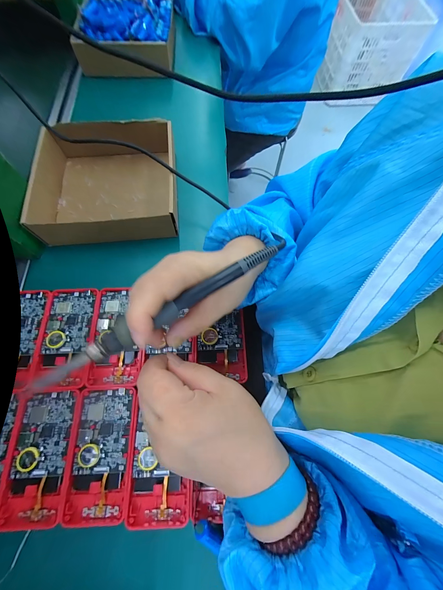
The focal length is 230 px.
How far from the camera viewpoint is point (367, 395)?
0.550 feet

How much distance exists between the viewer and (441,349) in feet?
0.457

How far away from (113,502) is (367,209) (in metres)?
0.360

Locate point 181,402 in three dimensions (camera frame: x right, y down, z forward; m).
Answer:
(-0.026, 0.070, 0.150)

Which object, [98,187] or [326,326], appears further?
[98,187]

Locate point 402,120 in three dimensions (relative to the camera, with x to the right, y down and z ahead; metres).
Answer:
(0.146, -0.141, 0.185)

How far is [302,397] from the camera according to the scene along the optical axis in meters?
0.206

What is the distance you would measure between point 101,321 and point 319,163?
33.4 cm

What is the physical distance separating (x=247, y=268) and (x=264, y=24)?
694mm

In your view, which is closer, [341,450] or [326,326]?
[341,450]

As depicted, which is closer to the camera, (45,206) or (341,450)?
(341,450)

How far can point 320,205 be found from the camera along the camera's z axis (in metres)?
0.247

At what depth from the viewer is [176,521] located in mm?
227

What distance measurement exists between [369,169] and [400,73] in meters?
2.214

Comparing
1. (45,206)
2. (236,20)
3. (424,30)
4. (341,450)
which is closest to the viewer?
(341,450)

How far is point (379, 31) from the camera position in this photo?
1.305 meters

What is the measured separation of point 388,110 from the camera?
0.199 metres

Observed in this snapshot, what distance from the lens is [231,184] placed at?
1268 mm

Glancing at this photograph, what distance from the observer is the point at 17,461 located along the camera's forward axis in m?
0.238

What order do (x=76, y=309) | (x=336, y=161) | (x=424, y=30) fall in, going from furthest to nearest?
(x=424, y=30)
(x=76, y=309)
(x=336, y=161)

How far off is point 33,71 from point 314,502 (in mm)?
987

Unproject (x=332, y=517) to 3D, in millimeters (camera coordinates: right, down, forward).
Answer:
(71, 143, 148)

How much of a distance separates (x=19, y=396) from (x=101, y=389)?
91 millimetres
